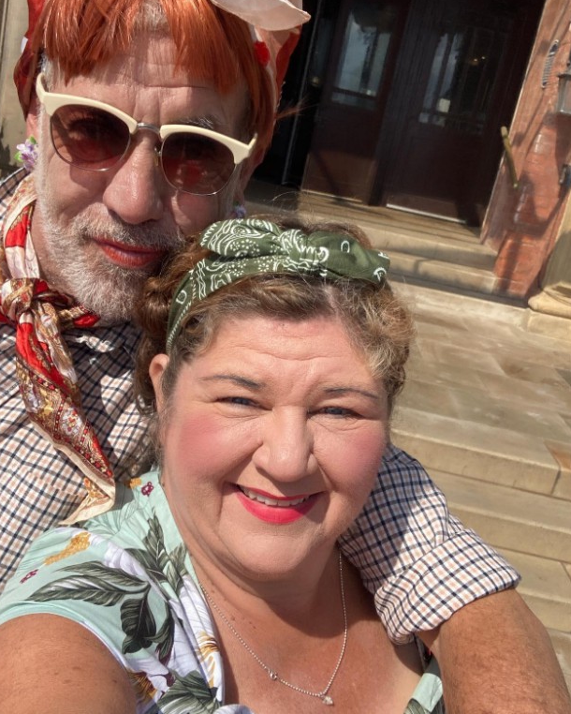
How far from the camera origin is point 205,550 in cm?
153

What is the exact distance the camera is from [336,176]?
921 centimetres

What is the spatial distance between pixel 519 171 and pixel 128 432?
6494mm

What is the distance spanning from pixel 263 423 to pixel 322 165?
8.19 metres

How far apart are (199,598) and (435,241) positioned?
269 inches

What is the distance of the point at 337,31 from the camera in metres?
8.76

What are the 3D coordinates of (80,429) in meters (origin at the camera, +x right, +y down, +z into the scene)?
(-0.41, 0.15, 1.49)

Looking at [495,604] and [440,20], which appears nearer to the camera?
[495,604]

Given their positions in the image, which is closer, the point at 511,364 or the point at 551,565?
the point at 551,565

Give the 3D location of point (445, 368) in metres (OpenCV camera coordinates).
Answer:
(1.22, 0.09, 5.69)

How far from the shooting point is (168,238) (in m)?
1.59

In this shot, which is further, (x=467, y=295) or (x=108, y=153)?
(x=467, y=295)

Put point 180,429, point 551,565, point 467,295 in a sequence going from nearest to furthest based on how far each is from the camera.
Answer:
point 180,429, point 551,565, point 467,295

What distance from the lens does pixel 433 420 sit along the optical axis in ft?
15.5

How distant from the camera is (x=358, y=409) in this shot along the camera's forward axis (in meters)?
1.47

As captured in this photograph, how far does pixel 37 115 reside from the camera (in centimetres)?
172

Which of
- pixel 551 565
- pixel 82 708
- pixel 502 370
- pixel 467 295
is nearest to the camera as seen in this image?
pixel 82 708

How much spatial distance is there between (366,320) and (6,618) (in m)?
0.86

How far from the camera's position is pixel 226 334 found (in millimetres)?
1463

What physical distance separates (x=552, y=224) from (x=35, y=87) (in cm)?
647

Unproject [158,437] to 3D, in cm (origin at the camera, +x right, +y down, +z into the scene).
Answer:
(-28, 18, 165)

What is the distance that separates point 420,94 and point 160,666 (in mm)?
8789

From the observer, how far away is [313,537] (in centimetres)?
148
